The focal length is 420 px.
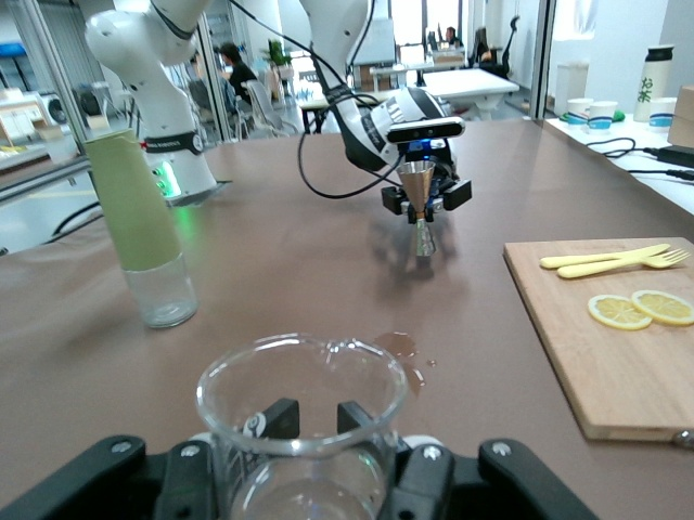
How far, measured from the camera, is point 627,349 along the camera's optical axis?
0.387 metres

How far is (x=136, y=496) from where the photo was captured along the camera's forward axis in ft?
0.318

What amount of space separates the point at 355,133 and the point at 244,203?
367mm

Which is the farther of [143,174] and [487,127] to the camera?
[487,127]

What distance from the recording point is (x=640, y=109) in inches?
50.43

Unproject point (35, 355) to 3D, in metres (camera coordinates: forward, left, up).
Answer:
(0.495, 0.375, -0.112)

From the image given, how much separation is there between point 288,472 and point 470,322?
39.3 cm

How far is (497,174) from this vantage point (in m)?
0.947

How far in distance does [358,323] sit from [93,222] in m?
0.727

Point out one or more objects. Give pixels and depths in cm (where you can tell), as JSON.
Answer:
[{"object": "beaker", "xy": [298, 406]}, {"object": "jigger", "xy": [420, 206], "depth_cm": 53.1}]

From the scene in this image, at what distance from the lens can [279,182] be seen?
1062 mm

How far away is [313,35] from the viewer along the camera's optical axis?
70.3 centimetres

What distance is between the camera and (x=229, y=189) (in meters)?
1.055

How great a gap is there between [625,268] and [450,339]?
9.84 inches

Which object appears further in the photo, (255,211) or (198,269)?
(255,211)

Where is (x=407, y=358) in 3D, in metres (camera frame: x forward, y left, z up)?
(0.431, -0.059, -0.099)

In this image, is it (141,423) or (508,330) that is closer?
(141,423)

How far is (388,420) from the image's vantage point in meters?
0.136
